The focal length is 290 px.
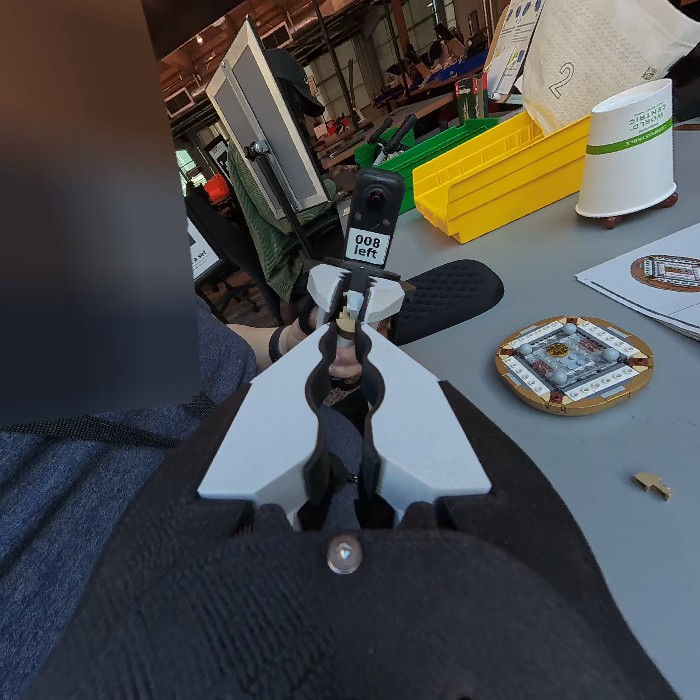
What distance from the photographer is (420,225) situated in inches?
25.41

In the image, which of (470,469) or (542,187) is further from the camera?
(542,187)

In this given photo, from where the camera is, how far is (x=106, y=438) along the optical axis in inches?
6.48

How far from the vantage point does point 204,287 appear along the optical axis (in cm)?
320.1

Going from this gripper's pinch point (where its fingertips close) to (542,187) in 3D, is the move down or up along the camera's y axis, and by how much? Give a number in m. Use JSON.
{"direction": "up", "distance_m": 0.235}

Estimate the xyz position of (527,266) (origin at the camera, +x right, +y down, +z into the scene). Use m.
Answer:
(0.230, -0.109, 0.382)

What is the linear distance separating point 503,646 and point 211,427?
0.073 m

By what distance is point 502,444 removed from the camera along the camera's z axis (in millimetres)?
74

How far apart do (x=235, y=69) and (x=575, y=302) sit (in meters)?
0.733

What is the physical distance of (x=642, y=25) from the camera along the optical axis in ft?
1.163

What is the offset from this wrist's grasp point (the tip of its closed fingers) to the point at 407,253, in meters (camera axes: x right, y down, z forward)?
(0.113, -0.175, 0.418)

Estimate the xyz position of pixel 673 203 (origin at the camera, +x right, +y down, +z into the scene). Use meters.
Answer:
(0.378, -0.171, 0.343)

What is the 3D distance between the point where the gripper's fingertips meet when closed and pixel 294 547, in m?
0.113

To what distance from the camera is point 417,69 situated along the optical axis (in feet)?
15.301

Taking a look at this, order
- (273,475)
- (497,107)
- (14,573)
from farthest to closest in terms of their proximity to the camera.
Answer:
(497,107) → (14,573) → (273,475)

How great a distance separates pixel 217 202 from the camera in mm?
4665

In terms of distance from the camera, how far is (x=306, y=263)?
23.0 centimetres

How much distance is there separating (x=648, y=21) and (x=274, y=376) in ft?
1.990

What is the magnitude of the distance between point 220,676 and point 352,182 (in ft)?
4.574

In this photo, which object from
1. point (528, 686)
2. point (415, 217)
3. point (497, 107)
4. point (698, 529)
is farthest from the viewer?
point (497, 107)

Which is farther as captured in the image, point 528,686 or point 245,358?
point 245,358

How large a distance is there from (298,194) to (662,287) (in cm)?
66.7

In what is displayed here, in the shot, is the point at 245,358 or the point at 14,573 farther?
the point at 245,358

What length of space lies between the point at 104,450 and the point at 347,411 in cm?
22.4

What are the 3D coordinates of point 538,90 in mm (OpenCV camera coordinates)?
(321, -442, 500)

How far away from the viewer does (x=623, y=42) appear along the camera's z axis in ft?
1.234

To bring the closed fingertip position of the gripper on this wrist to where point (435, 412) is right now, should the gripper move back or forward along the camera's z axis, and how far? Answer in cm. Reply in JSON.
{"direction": "back", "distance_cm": 7.0}
